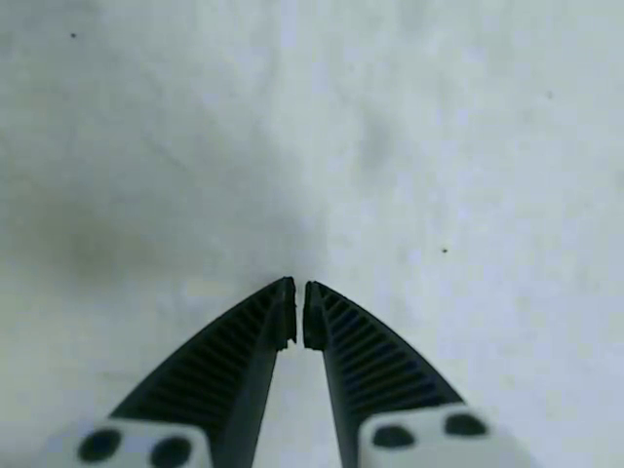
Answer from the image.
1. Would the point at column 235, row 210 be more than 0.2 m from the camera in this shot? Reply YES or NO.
NO
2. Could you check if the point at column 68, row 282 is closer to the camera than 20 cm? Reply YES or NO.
YES
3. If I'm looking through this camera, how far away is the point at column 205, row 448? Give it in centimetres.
7.4 cm
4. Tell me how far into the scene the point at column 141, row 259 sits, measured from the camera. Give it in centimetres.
13.1 cm
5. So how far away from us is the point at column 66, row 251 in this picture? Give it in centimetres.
13.1 cm
